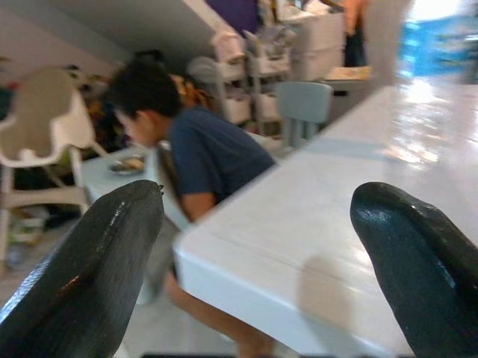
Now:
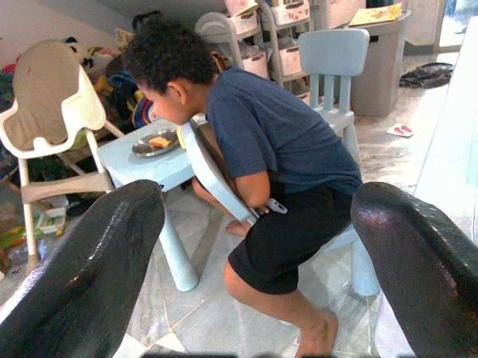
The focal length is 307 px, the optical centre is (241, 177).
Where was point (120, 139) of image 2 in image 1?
[102, 157]
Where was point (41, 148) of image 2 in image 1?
[28, 159]
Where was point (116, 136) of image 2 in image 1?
[99, 155]
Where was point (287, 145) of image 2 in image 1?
[232, 173]
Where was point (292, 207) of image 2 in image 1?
hidden
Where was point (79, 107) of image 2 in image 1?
[68, 126]
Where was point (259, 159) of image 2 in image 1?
[205, 181]
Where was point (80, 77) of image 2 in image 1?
[73, 101]
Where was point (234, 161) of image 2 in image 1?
[183, 181]
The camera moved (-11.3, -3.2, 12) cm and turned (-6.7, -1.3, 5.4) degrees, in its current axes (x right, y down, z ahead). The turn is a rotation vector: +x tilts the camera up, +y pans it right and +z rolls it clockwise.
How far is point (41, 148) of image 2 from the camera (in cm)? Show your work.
In image 1: (28, 159)
Lens distortion: small
Corrected for the turn = (28, 159) rotated by (6.7, 1.3, -5.4) degrees = (34, 143)
Shift in x = 34 - 41 = -7 px, too small to triangulate
Depth by eye ≈ 121.4 cm
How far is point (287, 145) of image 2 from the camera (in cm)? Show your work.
In image 1: (232, 173)
Lens distortion: small
Corrected for the turn = (232, 173) rotated by (6.7, 1.3, -5.4) degrees = (237, 137)
Shift in x = 237 - 287 = -50 px
Pixels from centre = 237 - 241 = -4 px
Depth = (focal length × move right - pixels from centre × move ahead) / shift = (307 × (-11.3) - (-4) × 12) / (-50) = (-3469.1 - (-48)) / (-50) = -3421.1 / (-50) = 68.4 cm
